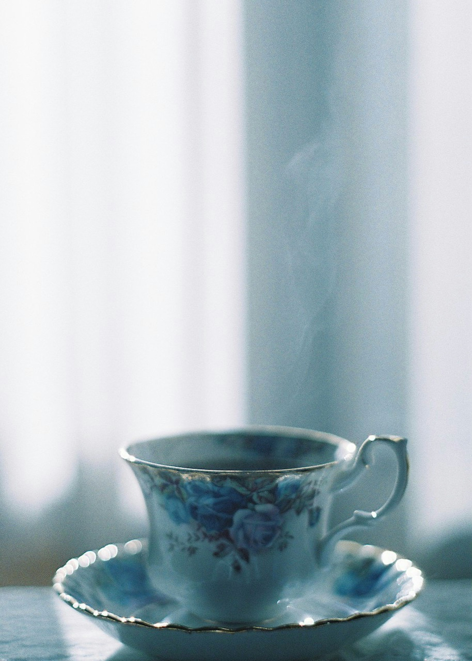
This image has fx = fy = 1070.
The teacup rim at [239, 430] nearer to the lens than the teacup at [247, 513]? No.
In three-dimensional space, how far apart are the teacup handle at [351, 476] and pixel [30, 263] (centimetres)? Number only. 17.5
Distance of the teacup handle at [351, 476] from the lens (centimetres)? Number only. 40.6
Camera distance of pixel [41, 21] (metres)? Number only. 0.467
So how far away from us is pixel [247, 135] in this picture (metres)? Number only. 0.479
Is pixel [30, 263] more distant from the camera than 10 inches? Yes.
